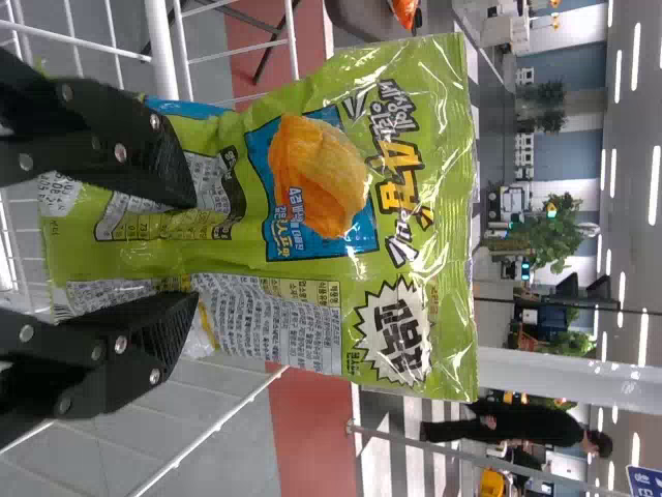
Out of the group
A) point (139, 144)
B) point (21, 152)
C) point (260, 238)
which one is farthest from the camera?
point (260, 238)

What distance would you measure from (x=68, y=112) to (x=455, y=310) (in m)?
0.15

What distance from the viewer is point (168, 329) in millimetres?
141

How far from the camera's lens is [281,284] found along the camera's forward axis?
166 mm

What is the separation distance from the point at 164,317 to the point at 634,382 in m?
0.19

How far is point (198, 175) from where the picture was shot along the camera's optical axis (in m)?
0.17

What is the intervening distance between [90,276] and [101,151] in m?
0.09

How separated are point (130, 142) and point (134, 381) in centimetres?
7.5

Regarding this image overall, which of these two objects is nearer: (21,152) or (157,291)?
(21,152)

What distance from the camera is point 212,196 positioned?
6.80 inches

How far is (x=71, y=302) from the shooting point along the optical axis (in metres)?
0.18

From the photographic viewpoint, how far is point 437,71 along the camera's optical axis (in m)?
0.17

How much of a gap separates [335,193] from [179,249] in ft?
0.23

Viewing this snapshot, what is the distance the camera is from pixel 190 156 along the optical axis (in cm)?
17.4

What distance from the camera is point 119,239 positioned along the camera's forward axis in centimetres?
17.5

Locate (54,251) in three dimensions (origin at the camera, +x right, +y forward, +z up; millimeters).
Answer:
(-126, 181, -2)

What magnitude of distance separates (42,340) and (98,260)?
8.9cm

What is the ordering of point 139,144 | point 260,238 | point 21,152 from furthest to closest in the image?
point 260,238 > point 139,144 > point 21,152

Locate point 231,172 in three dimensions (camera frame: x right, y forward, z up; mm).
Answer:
(-44, 173, 31)

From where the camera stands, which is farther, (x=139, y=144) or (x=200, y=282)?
(x=200, y=282)

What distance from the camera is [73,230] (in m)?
0.18

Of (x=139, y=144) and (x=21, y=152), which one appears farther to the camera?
(x=139, y=144)

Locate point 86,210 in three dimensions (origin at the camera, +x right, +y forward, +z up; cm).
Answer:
(-10.9, 17.7, 1.6)
